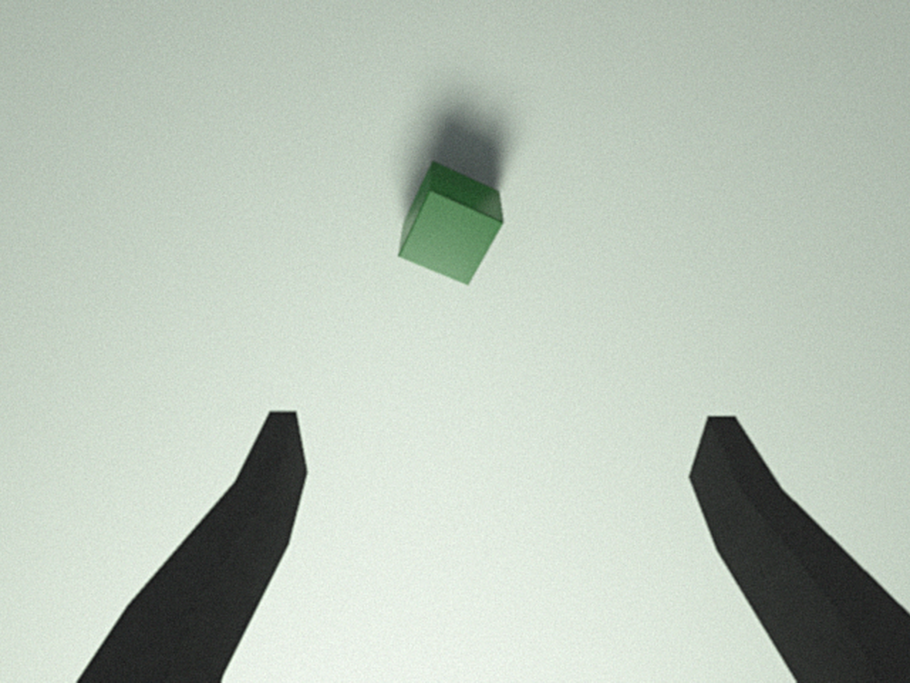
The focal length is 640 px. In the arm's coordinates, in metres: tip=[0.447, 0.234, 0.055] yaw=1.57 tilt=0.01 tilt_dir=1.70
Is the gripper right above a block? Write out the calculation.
Block: pixel (451, 224)
Going straight down, the gripper lands at: (482, 235)
Offset right in the image ≈ -0.012 m
Offset up in the image ≈ 0.004 m
Image right, in the arm's axes = (cos(yaw), sin(yaw)) = (cos(1.57), sin(1.57)) = (0.001, 1.000)
Image up, in the arm's axes = (-sin(yaw), cos(yaw)) = (-1.000, 0.001)
Move = offset right · image right + offset up · image up = -0.012 · (0.001, 1.000) + 0.004 · (-1.000, 0.001) = (-0.004, -0.012) m
New position = tip + move = (0.447, 0.234) + (-0.004, -0.012) = (0.443, 0.222) m
Distance to move = √((-0.004)² + (-0.012)²) = 0.013 m
Lined up (within 0.02 m)? 0.013 < 0.02, so yes
